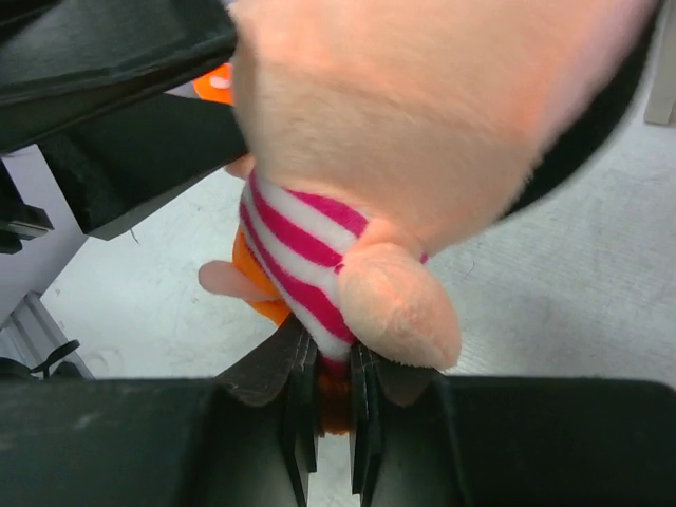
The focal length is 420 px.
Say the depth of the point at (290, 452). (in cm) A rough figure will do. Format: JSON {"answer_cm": 7}
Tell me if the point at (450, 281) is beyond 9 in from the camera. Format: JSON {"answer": true}
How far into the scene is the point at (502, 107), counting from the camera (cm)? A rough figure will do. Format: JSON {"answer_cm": 8}
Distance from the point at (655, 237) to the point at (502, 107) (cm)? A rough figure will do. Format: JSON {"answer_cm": 28}
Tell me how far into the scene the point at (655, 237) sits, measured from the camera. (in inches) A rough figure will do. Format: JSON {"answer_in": 11}
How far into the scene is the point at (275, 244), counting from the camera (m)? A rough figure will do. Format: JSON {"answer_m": 0.11}
